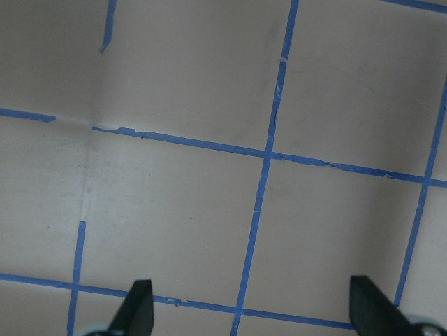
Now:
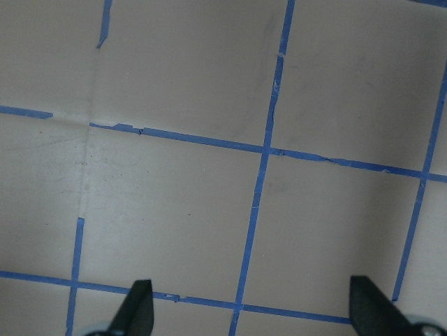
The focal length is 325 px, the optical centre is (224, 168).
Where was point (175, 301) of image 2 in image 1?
[176, 305]
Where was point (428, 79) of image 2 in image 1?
[430, 85]
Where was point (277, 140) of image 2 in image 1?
[279, 144]
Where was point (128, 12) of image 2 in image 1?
[132, 16]
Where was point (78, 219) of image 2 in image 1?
[80, 222]
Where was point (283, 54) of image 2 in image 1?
[286, 60]
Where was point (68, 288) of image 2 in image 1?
[69, 291]
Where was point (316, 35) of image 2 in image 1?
[318, 40]
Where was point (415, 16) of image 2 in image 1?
[418, 22]
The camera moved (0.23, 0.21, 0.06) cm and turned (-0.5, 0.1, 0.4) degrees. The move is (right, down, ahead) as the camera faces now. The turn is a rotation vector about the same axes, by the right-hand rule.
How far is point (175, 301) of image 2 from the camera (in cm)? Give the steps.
Match in image 1: (176, 305)
Lens distortion: small
Corrected for the turn = (176, 305) rotated by (0.5, -0.1, -0.4) degrees = (177, 302)
Shift in x = 177 - 175 = 2 px, too small to triangulate
Depth by eye ≈ 49.0 cm
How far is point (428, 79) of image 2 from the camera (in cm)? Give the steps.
Match in image 1: (430, 85)
Lens distortion: small
Corrected for the turn = (430, 85) rotated by (0.5, -0.1, -0.4) degrees = (429, 81)
Shift in y = 81 - 79 = 2 px, too small to triangulate
Depth by eye ≈ 45.9 cm
